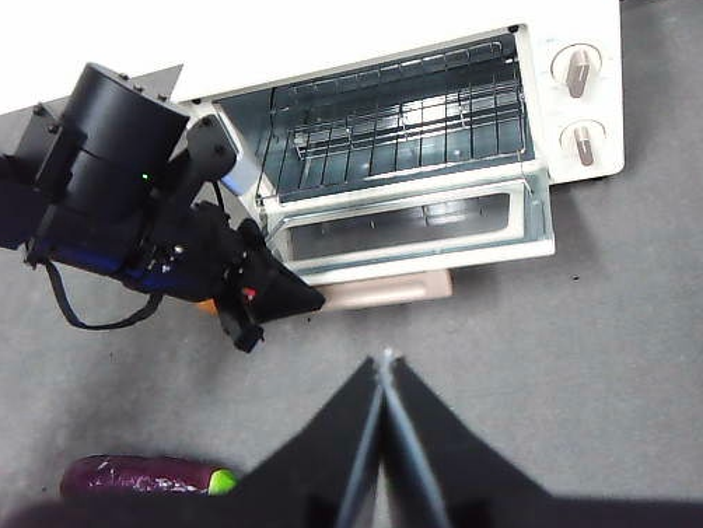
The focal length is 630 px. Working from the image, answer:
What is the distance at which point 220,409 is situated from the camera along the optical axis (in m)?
0.58

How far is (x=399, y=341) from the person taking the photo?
1.822ft

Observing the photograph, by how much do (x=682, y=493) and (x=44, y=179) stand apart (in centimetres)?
44.1

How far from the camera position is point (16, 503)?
58.7cm

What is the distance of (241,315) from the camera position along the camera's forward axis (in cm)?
46.3

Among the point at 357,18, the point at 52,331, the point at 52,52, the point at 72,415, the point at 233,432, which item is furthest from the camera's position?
the point at 52,52

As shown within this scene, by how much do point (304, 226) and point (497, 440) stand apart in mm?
313

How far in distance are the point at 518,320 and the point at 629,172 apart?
188 millimetres

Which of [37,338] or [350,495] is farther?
[37,338]

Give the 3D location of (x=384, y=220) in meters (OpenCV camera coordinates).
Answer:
(0.034, -0.045, 0.648)

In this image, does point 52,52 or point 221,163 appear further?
point 52,52

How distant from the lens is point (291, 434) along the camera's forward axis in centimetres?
53.7

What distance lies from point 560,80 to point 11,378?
611 mm

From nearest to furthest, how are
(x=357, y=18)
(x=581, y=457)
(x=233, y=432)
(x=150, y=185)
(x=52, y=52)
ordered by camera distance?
1. (x=150, y=185)
2. (x=581, y=457)
3. (x=357, y=18)
4. (x=233, y=432)
5. (x=52, y=52)

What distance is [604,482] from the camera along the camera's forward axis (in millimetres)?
434

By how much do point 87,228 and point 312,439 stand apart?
0.33 m

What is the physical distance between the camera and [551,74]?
470mm

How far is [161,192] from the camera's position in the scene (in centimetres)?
40.6

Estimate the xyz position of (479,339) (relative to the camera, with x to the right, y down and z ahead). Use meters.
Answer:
(0.109, 0.064, 0.531)

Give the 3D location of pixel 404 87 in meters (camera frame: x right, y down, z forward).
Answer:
(0.054, -0.180, 0.638)

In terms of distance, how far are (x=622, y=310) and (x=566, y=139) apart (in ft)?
0.49

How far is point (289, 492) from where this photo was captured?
0.08 m
